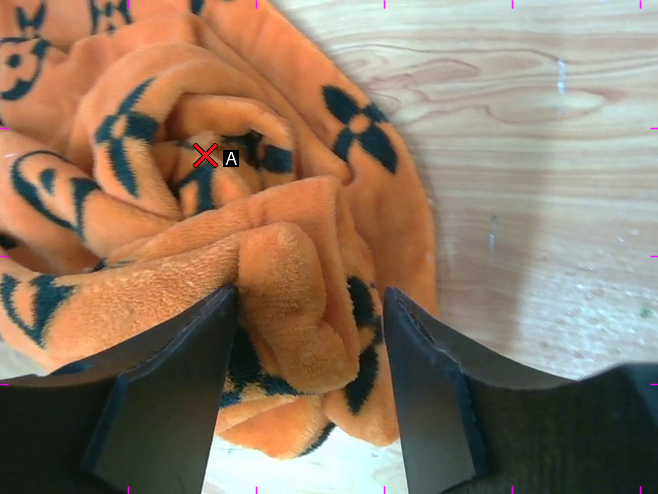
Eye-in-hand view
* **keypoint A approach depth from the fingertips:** 59 millimeters.
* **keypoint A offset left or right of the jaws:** Left by 45 millimeters.
